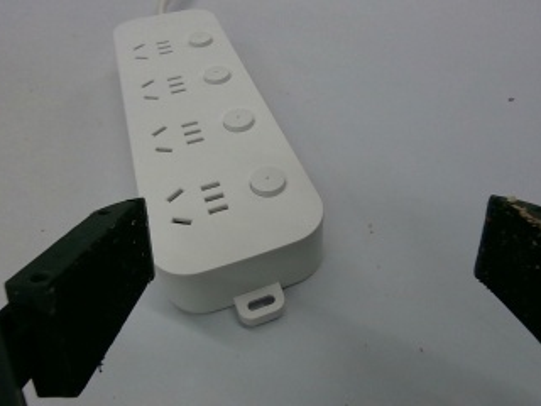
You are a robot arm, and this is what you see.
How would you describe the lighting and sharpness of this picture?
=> The lighting is dim and even, and the image is a little soft and grainy.
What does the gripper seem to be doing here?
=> It seems to be approaching a white power strip, perhaps to grasp it or press one of its buttons.
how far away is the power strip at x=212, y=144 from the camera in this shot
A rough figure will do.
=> About 7 inches.
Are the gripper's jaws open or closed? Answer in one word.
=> Open
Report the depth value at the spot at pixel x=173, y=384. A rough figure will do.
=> About 5 inches.
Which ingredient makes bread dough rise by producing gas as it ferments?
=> Yeast
